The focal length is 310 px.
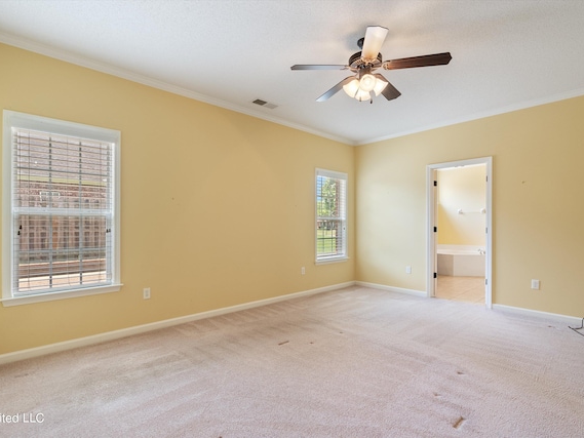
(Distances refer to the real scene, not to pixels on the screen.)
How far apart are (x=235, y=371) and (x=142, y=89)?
3026mm

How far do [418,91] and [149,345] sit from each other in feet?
13.2

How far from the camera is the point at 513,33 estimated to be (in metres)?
2.58

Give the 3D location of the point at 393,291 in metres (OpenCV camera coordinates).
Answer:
(1.77, 1.27, 5.43)

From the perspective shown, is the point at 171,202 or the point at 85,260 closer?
the point at 85,260

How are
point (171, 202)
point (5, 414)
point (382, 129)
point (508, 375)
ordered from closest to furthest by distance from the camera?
point (5, 414) → point (508, 375) → point (171, 202) → point (382, 129)

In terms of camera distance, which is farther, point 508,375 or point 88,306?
point 88,306

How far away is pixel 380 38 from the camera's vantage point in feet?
7.54

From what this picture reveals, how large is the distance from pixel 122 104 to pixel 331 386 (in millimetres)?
3327

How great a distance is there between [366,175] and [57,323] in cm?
506

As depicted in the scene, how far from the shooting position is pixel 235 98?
392cm

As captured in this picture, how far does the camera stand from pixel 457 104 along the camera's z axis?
412cm

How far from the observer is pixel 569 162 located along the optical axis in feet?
12.7

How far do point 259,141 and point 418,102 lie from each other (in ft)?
7.12

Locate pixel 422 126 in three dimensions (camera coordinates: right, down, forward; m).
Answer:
(2.10, -1.50, 5.06)

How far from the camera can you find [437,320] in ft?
12.7

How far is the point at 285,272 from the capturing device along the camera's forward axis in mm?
4792

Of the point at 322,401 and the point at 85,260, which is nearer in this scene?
the point at 322,401

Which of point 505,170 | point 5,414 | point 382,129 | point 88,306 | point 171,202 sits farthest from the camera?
point 382,129

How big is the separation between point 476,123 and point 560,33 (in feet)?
6.67

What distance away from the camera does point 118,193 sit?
10.2ft

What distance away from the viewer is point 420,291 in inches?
203

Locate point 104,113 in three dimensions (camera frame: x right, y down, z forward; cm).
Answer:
(-190, -107, 306)
